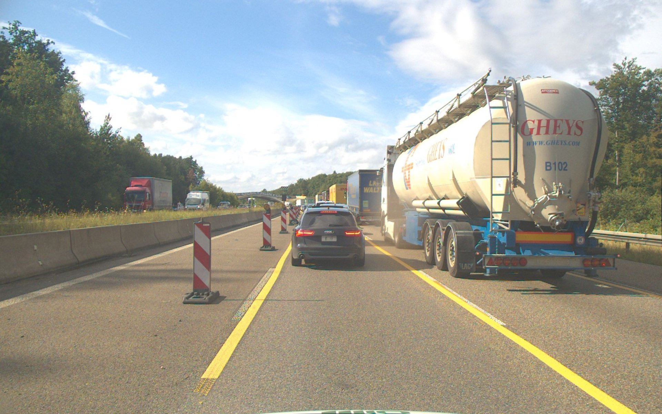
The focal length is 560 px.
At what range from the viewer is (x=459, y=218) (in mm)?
13773

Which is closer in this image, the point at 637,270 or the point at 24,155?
the point at 637,270

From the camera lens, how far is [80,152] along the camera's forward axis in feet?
203

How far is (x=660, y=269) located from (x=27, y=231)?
574 inches

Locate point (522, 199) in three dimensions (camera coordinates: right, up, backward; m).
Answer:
(3.33, 0.06, -9.95)

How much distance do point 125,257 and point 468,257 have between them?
9.61 meters

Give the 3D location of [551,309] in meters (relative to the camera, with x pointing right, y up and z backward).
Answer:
(3.23, -1.51, -8.34)

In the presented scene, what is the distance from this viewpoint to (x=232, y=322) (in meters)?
7.22

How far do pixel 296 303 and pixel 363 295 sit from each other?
1.34 meters

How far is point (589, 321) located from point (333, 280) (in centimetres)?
521

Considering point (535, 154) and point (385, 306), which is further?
point (535, 154)

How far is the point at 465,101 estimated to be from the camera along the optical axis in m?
11.5

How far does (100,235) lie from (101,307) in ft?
26.0

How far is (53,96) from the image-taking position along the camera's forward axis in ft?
182

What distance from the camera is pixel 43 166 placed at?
5485 centimetres

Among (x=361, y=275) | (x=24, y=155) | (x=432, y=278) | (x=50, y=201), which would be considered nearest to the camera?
(x=432, y=278)

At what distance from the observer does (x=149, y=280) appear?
1113cm

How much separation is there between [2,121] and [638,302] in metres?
54.9

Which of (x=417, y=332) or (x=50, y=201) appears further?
(x=50, y=201)

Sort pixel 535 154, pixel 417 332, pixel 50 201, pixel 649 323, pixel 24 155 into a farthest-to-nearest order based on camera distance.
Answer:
pixel 50 201 → pixel 24 155 → pixel 535 154 → pixel 649 323 → pixel 417 332

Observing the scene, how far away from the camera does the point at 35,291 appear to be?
9595 mm

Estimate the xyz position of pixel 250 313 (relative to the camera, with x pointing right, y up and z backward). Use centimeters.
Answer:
(-120, -147, -781)

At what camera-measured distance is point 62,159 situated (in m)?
58.7
